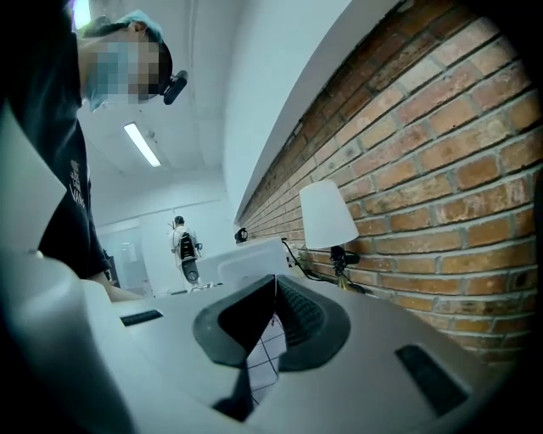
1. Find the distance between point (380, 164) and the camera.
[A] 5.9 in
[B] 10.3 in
[B] 10.3 in
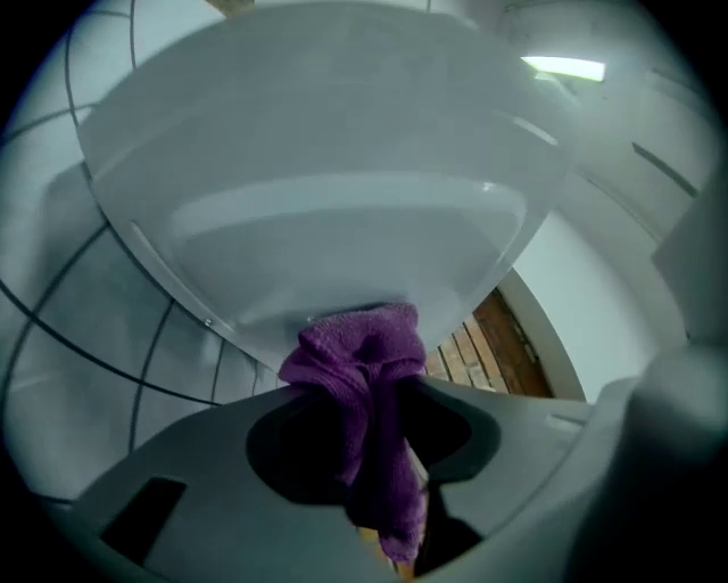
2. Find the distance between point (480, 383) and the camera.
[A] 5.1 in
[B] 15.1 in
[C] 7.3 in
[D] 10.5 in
[B] 15.1 in
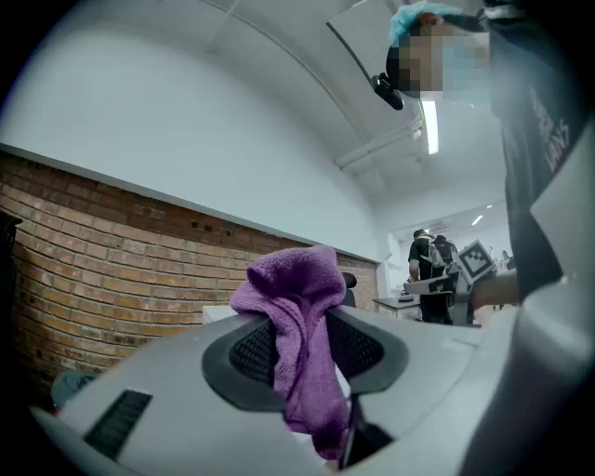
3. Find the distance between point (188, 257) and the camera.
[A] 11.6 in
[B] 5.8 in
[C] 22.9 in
[C] 22.9 in
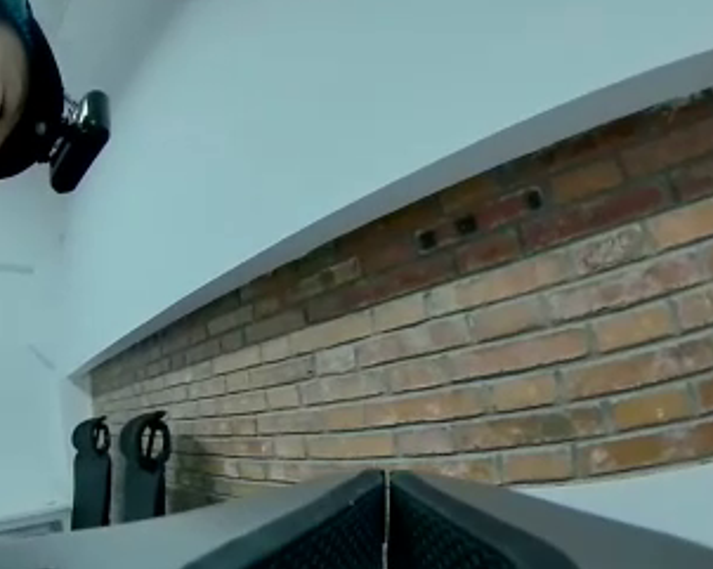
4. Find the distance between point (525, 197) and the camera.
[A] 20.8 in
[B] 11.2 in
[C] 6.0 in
[A] 20.8 in
